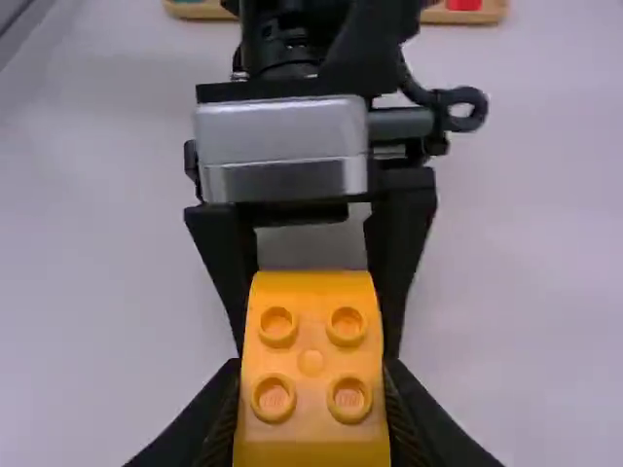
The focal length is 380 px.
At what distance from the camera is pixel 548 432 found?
6.75 inches

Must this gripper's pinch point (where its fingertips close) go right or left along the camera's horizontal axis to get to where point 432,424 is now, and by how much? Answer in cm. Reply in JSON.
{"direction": "right", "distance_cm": 1.8}

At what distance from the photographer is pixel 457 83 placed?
34.3 centimetres

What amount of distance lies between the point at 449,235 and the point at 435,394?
99 mm

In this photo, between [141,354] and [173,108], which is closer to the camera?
[141,354]

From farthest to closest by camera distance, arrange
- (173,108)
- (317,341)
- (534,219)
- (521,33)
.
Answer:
(521,33)
(173,108)
(534,219)
(317,341)

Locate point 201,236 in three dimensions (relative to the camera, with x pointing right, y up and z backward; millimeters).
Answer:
(-43, 0, -148)

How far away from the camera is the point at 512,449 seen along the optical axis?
16.7 cm

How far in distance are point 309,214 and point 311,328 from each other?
8.8cm

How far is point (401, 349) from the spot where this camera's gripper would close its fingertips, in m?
0.109

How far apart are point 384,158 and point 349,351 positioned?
3.65 inches

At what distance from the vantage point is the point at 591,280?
221mm

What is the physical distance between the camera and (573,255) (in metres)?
0.232

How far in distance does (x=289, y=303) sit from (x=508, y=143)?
272 mm

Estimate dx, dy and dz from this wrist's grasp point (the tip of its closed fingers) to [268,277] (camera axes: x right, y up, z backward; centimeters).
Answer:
(-1.2, 2.4, -0.6)

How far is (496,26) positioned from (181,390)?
0.467 metres

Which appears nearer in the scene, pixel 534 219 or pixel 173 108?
pixel 534 219

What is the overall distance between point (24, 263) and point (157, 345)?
0.323 feet

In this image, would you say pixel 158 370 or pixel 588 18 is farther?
pixel 588 18

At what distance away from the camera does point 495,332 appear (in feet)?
0.656

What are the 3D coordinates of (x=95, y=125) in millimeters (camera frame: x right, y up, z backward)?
(-166, 87, -290)

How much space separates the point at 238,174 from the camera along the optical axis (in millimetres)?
97

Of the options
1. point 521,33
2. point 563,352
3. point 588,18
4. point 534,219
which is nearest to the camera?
point 563,352

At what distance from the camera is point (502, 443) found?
0.168 m

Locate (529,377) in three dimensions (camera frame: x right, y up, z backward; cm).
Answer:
(10.7, -6.8, -18.6)

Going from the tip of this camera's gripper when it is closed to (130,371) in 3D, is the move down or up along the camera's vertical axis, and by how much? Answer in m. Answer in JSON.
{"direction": "down", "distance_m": 0.029}

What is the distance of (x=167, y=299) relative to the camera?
205 millimetres
